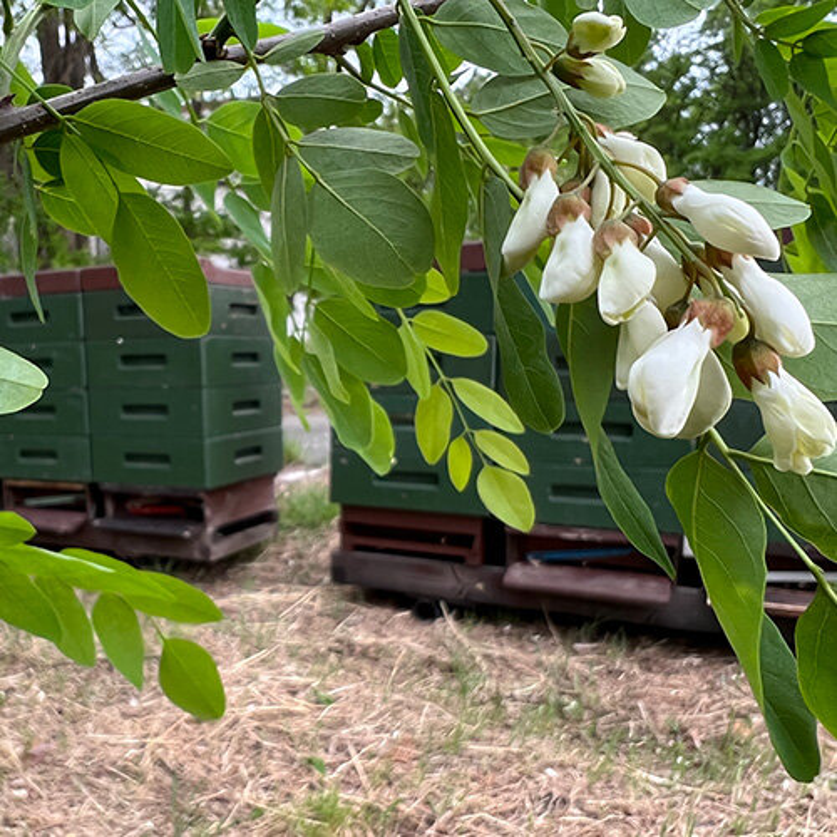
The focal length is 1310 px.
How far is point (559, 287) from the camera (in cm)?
21.2
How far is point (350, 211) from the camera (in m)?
0.260
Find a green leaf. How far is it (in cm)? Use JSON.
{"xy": [724, 551], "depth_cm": 23.7}
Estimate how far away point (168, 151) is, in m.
0.308
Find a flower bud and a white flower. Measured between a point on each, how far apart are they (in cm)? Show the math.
Flower bud: at (720, 218), depth ≈ 20.8 cm
White flower: at (670, 379), depth ≈ 20.0 cm
Gap across the image ≈ 2.8 cm
Depth gap = 20.8 − 20.0 = 0.8 cm
Distance = √(gap across the image² + depth gap²) = √(2.8² + 0.8²) = 2.9 cm
